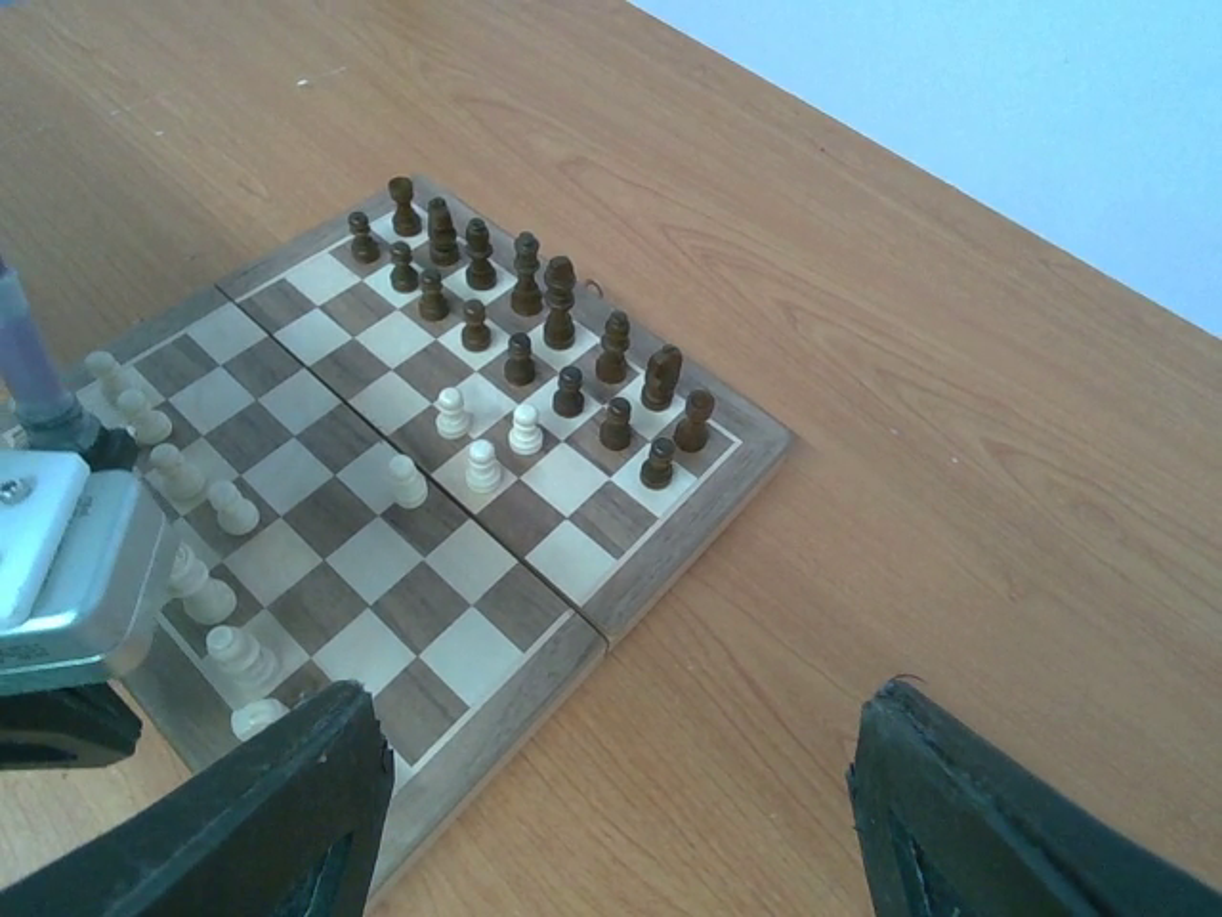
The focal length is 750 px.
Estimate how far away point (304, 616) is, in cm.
30.7
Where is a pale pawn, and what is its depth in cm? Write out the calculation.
Location: (235, 511)
Edges: (209, 488), (250, 529)
Size in the image = sqrt((250 - 209)^2 + (529 - 488)^2) = 58 px
Real size ≈ 2.5 cm
Distance = focal length * real size / size in the image = 750 * 2.5 / 58 = 32.3 cm
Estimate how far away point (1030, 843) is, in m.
0.06
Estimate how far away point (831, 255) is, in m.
0.49
